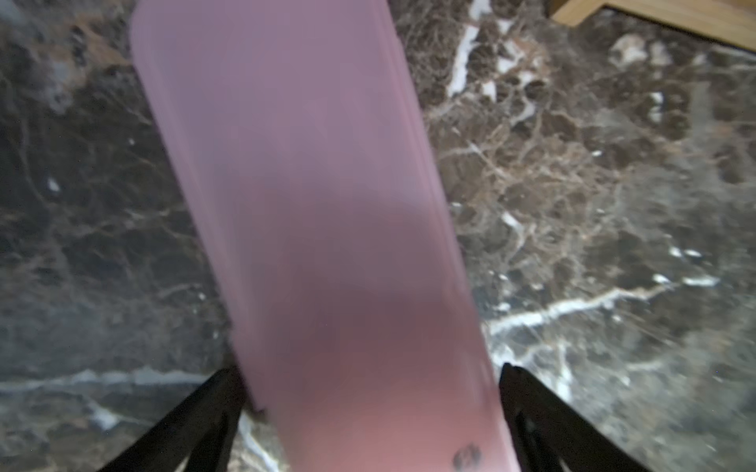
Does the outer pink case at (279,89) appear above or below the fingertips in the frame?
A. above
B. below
A.
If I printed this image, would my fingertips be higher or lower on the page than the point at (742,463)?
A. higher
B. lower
A.
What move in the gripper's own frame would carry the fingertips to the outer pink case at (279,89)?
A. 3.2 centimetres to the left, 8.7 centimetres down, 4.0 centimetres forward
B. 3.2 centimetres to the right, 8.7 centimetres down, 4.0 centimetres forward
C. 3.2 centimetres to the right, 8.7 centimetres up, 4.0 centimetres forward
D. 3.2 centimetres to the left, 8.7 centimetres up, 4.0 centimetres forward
D.
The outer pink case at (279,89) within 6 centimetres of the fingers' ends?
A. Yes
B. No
B.
